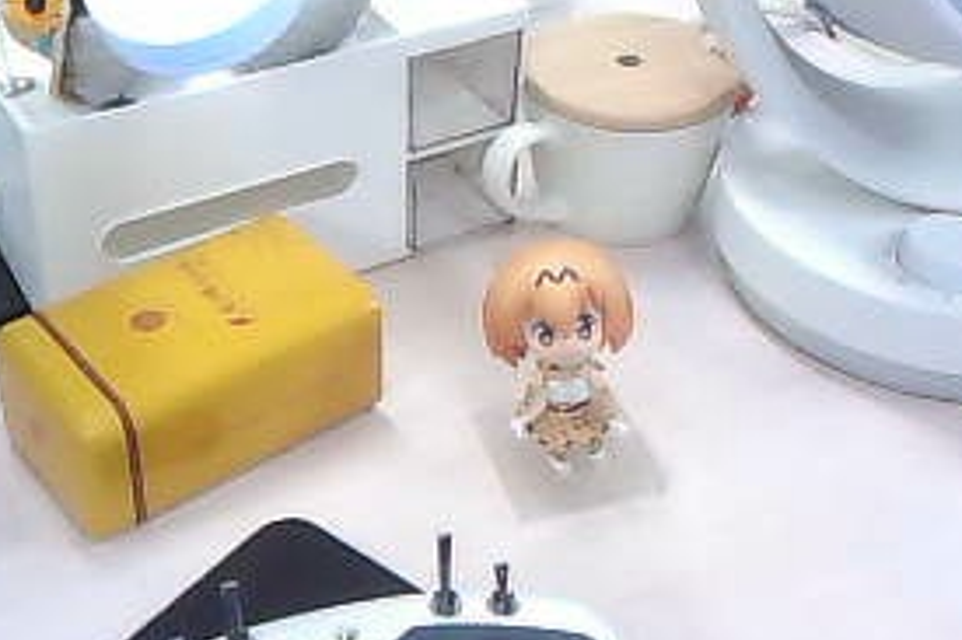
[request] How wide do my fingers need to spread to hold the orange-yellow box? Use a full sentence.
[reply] From the image, the width of the orange-yellow box is estimated at 91 mm.
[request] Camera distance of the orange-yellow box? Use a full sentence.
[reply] The distance from the camera to the orange-yellow box is 607 mm.
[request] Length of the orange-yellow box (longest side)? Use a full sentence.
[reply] Based on the photo, the length of the orange-yellow box is estimated at 148 mm.
